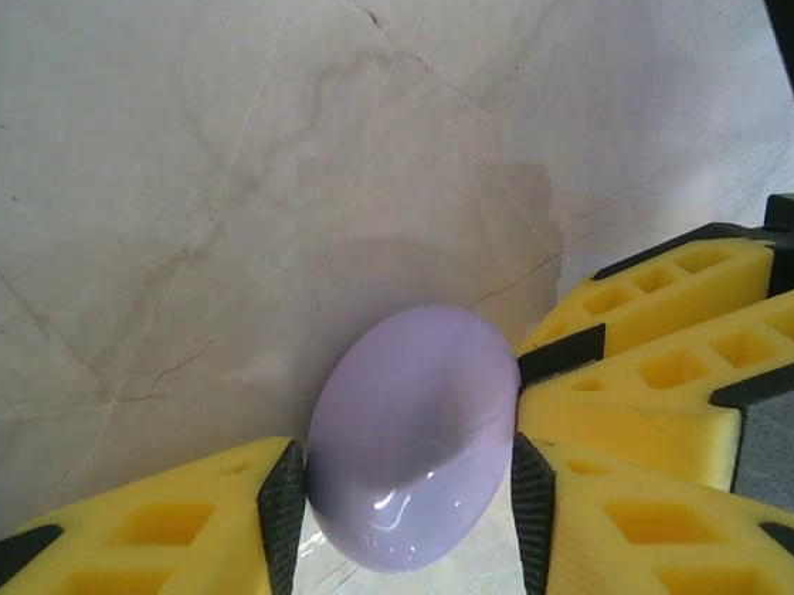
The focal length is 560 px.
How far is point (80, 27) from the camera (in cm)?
6.5
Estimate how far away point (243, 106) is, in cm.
8.0
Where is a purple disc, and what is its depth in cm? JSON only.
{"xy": [414, 421], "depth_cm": 9.3}
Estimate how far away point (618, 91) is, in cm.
15.2
